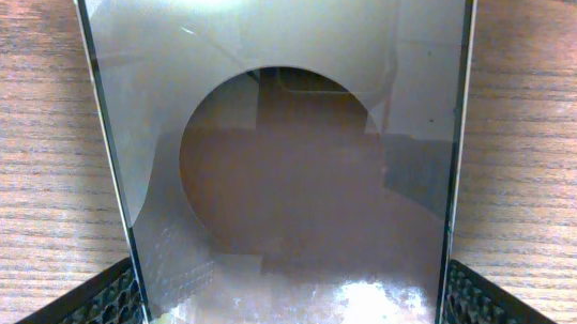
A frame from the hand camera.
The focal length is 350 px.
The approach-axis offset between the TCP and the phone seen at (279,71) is 0.9 cm.
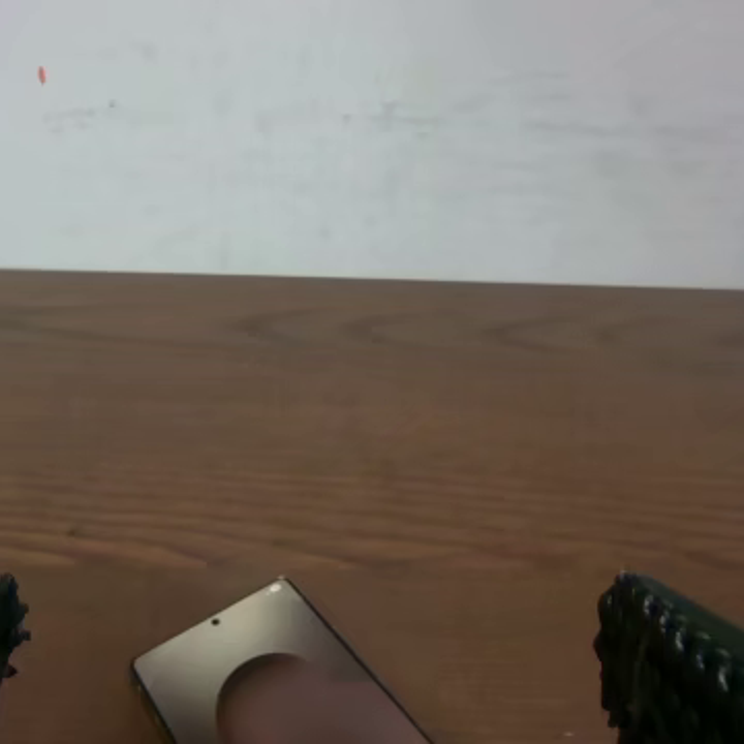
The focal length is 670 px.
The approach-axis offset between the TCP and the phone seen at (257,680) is 11.3 cm.
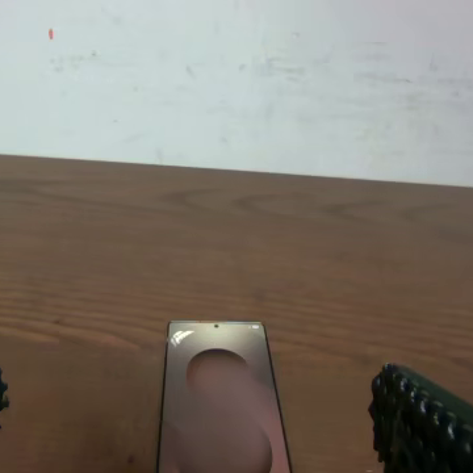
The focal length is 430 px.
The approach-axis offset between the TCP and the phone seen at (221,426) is 11.6 cm.
